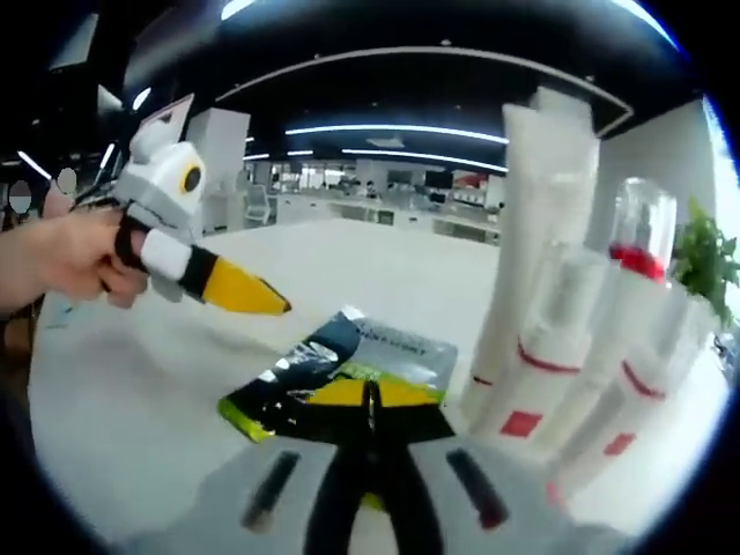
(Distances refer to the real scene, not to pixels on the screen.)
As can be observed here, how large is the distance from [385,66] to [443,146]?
243.7cm

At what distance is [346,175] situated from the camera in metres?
4.896

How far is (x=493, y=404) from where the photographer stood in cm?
8.0

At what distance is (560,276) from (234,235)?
2.286ft

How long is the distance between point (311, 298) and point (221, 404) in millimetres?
182

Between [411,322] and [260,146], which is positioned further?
[260,146]

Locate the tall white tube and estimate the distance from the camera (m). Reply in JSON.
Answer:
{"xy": [526, 242], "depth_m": 0.089}

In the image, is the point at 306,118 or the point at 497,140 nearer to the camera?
the point at 497,140

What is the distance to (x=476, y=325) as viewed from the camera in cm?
26.4

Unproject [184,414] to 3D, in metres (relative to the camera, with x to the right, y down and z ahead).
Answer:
(-0.117, 0.089, 0.101)

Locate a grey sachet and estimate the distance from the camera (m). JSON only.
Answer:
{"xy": [387, 347], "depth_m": 0.207}

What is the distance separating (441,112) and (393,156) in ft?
4.958

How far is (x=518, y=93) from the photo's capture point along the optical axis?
81.53 inches

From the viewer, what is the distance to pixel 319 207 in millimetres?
2795

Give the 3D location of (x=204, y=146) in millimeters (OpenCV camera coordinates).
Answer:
(-3041, -2377, 3246)

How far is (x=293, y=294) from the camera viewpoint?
0.296 m

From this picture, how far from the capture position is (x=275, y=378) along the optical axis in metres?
0.153

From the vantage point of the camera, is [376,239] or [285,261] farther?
[376,239]

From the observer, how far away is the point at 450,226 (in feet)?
8.206
